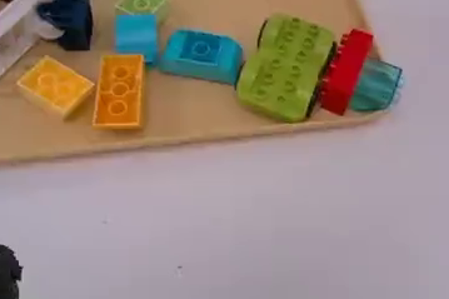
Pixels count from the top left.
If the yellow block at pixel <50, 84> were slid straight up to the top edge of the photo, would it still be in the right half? no
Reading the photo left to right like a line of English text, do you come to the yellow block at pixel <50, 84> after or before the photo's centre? before
